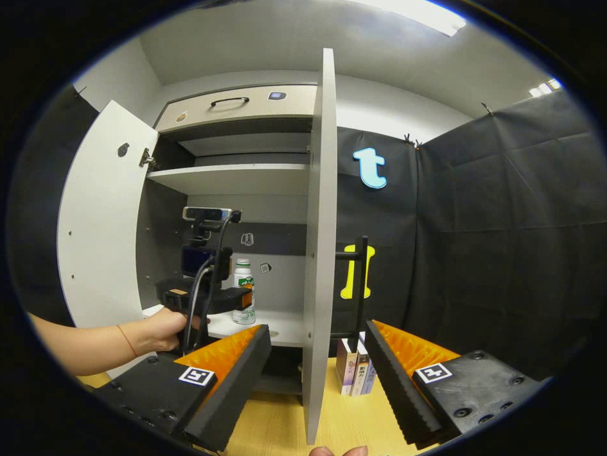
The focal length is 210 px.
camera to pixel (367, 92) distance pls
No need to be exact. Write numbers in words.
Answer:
one thousand four hundred twenty-six millimetres
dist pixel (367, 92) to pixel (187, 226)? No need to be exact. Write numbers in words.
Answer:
one thousand eight hundred sixty millimetres
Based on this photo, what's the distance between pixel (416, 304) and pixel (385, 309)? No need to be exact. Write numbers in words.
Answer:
one hundred ninety-one millimetres
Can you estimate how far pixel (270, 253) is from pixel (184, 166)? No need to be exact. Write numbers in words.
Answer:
four hundred ninety-nine millimetres
